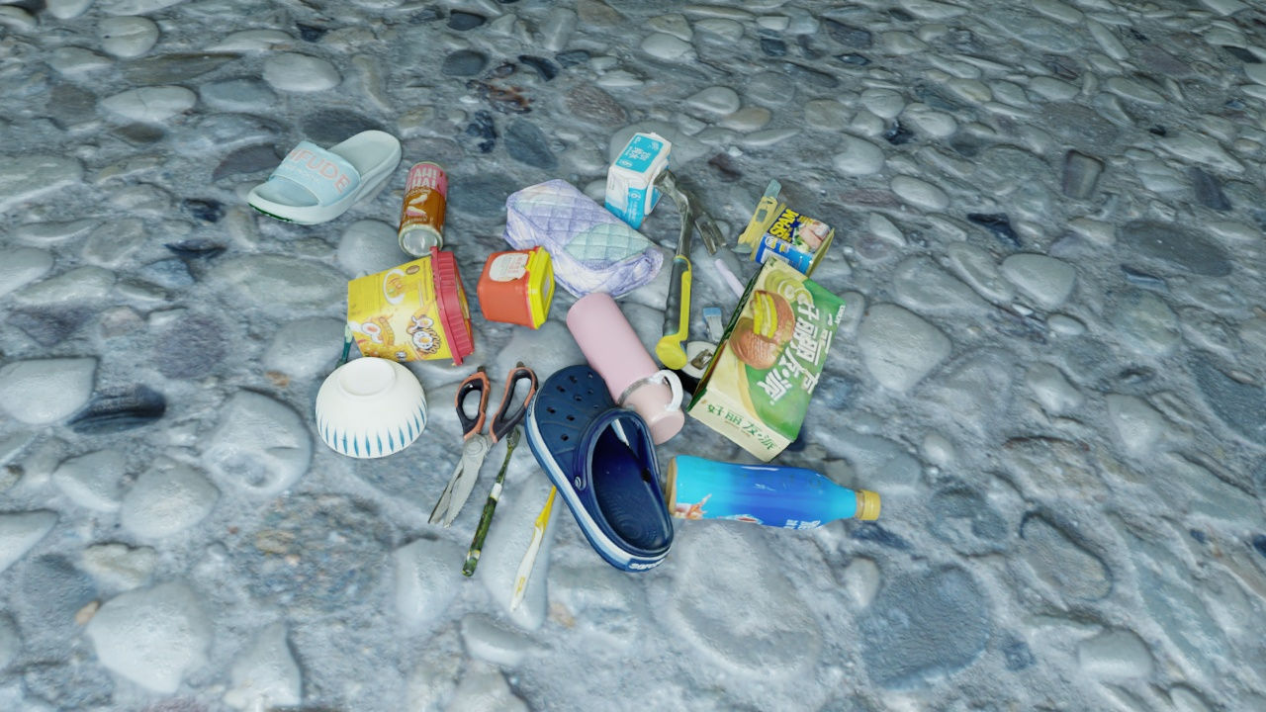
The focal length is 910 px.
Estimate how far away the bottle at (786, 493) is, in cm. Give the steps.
Opposite edges: (667, 485), (881, 505)
Actual span across the view ≈ 22.2 cm
Apparent span = √((881 − 667)² + (505 − 485)²) = 215 px
Depth = focal length × actual span / apparent span = 910 × 22.2 / 215 = 94.0 cm
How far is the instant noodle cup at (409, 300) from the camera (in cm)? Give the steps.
Opposite edges: (346, 311), (469, 311)
Actual span across the view ≈ 14.1 cm
Apparent span = 469 − 346 = 123 px
Depth = focal length × actual span / apparent span = 910 × 14.1 / 123 = 104.3 cm
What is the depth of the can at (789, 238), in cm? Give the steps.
Opposite edges: (764, 233), (823, 257)
Actual span across the view ≈ 8.8 cm
Apparent span = √((823 − 764)² + (257 − 233)²) = 64 px
Depth = focal length × actual span / apparent span = 910 × 8.8 / 64 = 125.1 cm
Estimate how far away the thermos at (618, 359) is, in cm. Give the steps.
Opposite edges: (574, 303), (679, 431)
Actual span across the view ≈ 18.9 cm
Apparent span = √((679 − 574)² + (431 − 303)²) = 166 px
Depth = focal length × actual span / apparent span = 910 × 18.9 / 166 = 103.6 cm
